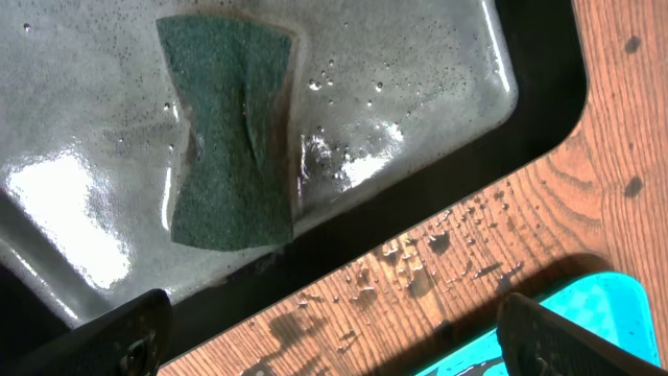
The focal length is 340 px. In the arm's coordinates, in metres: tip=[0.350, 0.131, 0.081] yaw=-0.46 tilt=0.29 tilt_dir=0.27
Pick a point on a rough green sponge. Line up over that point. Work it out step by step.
Rough green sponge: pixel (225, 52)
Where the gripper would land: (299, 213)
Error right in the image ≈ -0.029 m
Error up in the image ≈ 0.072 m
Image right, in the arm's axes = (cos(yaw), sin(yaw)) = (cos(-0.46), sin(-0.46)) = (0.896, -0.444)
Image up, in the arm's axes = (-sin(yaw), cos(yaw)) = (0.444, 0.896)
Move = error right × image right + error up × image up = -0.029 × (0.896, -0.444) + 0.072 × (0.444, 0.896) = (0.006, 0.077) m
New position = tip + move = (0.350, 0.131) + (0.006, 0.077) = (0.356, 0.208) m
Length of the move = √(0.006² + 0.077²) = 0.077 m
Lined up to begin with (within 0.02 m)? 0.077 ≥ 0.02, so no
